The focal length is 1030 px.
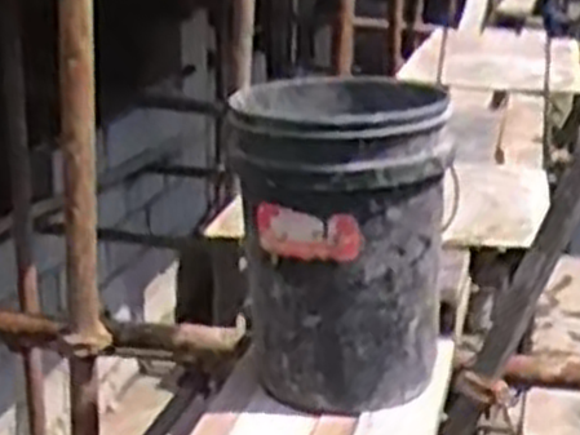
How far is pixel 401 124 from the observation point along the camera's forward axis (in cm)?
123.0

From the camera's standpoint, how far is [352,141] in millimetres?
1200

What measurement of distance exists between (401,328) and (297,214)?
0.200 m

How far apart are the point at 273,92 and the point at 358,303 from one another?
0.367 metres

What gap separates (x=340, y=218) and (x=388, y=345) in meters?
0.176

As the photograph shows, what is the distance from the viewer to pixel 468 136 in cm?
244.7

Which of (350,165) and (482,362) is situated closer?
(350,165)

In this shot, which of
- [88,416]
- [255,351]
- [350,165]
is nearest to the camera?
[350,165]

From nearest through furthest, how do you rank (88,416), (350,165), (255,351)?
(350,165), (255,351), (88,416)

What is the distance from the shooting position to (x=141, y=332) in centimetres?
152.4

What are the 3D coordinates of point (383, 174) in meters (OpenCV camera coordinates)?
(0.111, -0.051, 1.224)

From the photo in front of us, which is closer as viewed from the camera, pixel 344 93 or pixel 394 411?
pixel 394 411

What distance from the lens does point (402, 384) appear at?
4.349 ft

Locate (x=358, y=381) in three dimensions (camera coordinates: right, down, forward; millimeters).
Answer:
(89, 213, 1325)

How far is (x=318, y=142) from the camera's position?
117.9 centimetres

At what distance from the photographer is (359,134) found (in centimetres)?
120.4

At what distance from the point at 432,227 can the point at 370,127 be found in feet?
0.521

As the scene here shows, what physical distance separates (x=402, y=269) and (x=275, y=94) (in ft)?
1.151

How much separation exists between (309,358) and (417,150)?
0.308 metres

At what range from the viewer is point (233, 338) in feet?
5.175

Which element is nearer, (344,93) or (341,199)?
(341,199)

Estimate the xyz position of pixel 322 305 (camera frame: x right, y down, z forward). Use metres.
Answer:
(0.040, 0.110, 1.282)

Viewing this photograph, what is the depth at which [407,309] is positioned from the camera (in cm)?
129.0
